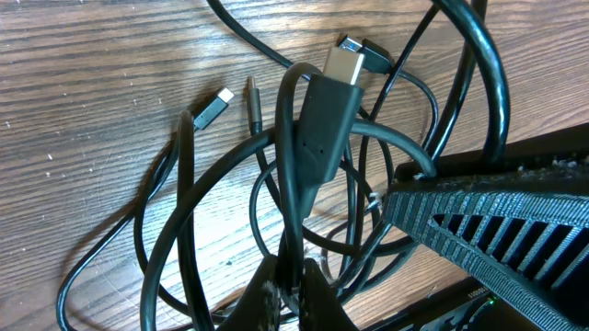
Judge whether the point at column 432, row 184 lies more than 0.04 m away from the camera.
Yes.
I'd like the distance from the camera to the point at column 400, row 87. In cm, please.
22.7 cm.
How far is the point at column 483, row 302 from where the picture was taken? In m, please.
0.355 m.
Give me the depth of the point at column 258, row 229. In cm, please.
22.3 cm.
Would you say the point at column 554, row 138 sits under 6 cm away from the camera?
No.
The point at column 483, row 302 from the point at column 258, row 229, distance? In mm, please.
309 mm.
